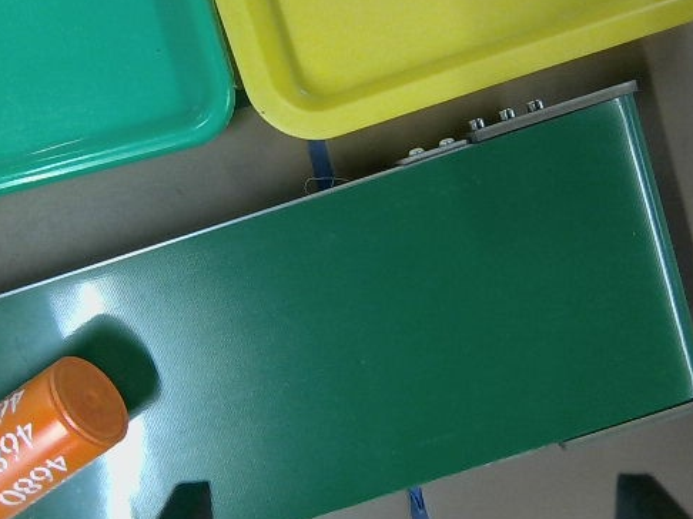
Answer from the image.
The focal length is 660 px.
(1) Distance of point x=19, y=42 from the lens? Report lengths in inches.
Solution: 14.2 in
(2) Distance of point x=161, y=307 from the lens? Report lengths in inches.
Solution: 12.4 in
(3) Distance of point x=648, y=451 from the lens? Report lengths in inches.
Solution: 15.6 in
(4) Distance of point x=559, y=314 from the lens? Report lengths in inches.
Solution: 12.3 in
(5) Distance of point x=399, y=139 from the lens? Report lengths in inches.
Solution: 14.6 in
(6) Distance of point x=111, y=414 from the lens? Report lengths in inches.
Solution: 12.2 in
